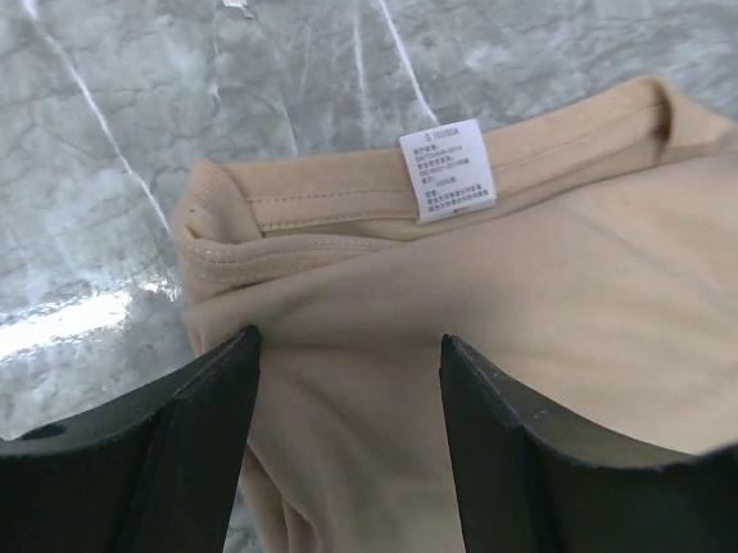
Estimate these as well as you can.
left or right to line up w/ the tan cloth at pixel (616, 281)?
Right, as far as I can tell.
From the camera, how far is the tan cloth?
It's roughly 17.7 centimetres from the lens.
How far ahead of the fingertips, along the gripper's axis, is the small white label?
5.9 centimetres ahead.
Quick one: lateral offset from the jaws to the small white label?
Should be 3.3 centimetres right.
